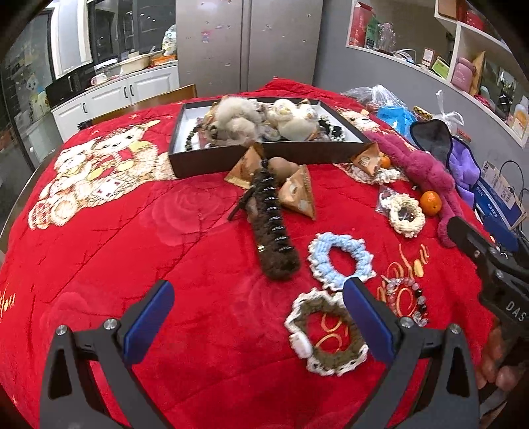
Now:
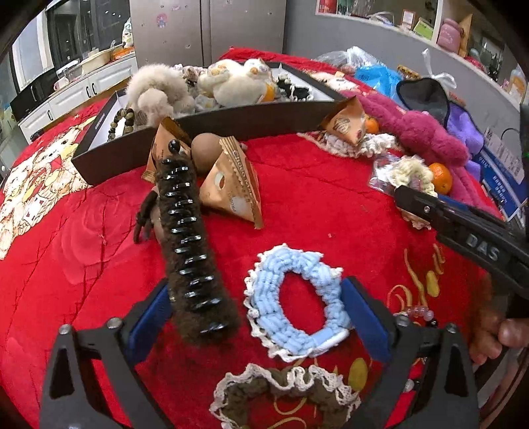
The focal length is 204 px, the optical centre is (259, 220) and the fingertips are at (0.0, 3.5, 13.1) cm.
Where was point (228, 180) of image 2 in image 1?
[299, 189]
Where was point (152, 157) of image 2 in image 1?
[241, 167]
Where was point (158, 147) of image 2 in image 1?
[249, 161]
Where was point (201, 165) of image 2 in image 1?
[276, 177]
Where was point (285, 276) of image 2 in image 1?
[331, 246]
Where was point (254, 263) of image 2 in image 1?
[313, 239]
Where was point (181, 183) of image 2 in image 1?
[271, 187]
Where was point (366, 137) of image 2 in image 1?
[380, 170]
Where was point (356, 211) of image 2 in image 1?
[369, 217]
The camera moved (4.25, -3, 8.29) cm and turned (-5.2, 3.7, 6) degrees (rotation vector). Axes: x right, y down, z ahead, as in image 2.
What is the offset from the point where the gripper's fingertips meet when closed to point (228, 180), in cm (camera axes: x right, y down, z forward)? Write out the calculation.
Same point in image 1: (299, 189)
Lens distortion: small
Corrected for the turn = (299, 189) rotated by (5.2, -3.7, -6) degrees = (282, 167)
Disparity in x = 282 - 228 = 54 px
Pixels from centre = 282 - 259 = 23 px
Depth = (focal length * move right - pixels from centre * move ahead) / disparity = (204 * 4.25 - 23 * 8.29) / 54 = (867 - 190.67) / 54 = 676.33 / 54 = 12.5 cm
Right of the camera = (x - centre x) * depth / focal length = (228 - 259) * 12.5 / 204 = -1.9 cm
Down from the camera = (y - centre y) * depth / focal length = (180 - 220) * 12.5 / 204 = -2.5 cm
From the fingertips = (right, down, depth) - fingertips = (-1.9, -2.5, 12.5) - (0.0, 3.5, 13.1) = (-1.9, -6.0, -0.6) cm
Would closing now pinch that exact spot? no
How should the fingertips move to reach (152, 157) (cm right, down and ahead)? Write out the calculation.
Same point in image 1: (241, 167)
Lens distortion: too large to triangulate
Estimated depth: about 14.4 cm
Right of the camera: about -8.7 cm
Down from the camera: about -5.1 cm
From the fingertips = (right, down, depth) - fingertips = (-8.7, -5.1, 14.4) - (0.0, 3.5, 13.1) = (-8.7, -8.6, 1.3) cm
Would closing now pinch that exact spot? no
